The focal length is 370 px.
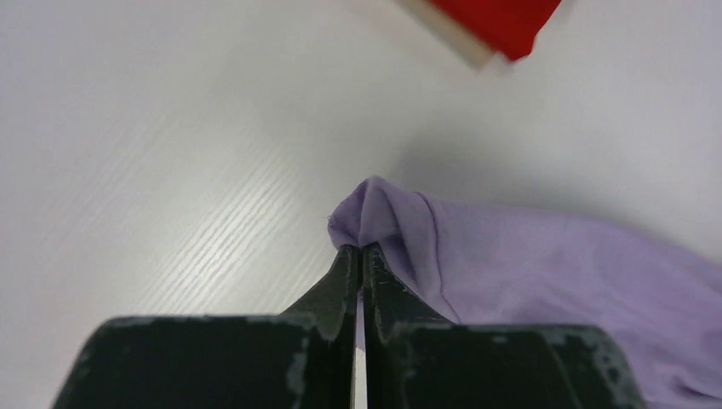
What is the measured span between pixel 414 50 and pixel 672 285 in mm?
264

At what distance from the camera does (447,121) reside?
0.273 metres

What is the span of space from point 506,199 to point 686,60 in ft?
0.626

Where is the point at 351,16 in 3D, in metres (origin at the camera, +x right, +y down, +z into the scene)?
(-0.011, -0.135, 0.262)

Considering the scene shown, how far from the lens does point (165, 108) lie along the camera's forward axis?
9.78 inches

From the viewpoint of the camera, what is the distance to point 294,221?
0.261m

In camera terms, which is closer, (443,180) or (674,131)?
(443,180)

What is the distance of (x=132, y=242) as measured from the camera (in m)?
0.248

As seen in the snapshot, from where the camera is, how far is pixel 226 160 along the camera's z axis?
25.4 centimetres

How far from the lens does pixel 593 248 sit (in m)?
0.267

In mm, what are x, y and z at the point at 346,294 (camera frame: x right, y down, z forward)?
(-5, 22, 91)

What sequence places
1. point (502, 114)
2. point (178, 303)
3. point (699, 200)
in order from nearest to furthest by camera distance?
point (178, 303)
point (502, 114)
point (699, 200)

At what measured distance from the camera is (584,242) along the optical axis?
0.870 feet

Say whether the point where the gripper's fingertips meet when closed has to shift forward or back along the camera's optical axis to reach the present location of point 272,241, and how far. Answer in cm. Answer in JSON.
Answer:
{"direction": "forward", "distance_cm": 11.0}

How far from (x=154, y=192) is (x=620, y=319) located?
350 mm

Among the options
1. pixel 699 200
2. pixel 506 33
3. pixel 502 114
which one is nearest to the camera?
pixel 506 33

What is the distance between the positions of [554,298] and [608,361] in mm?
268

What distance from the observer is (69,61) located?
0.789 ft

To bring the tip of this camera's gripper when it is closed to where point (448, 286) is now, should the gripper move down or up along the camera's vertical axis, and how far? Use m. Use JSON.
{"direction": "down", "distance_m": 0.036}

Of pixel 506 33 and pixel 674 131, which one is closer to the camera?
pixel 506 33

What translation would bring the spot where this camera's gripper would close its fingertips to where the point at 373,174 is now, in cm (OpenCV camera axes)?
(0.6, -4.1, 11.7)

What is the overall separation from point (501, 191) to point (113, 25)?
295 millimetres

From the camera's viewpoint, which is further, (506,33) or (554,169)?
(554,169)

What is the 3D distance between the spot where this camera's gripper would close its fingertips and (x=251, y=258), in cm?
13.6

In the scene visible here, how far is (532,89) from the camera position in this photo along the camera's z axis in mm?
281

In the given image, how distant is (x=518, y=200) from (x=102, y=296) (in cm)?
30.3

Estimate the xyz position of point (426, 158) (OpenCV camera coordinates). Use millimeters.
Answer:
(43, -35, 272)
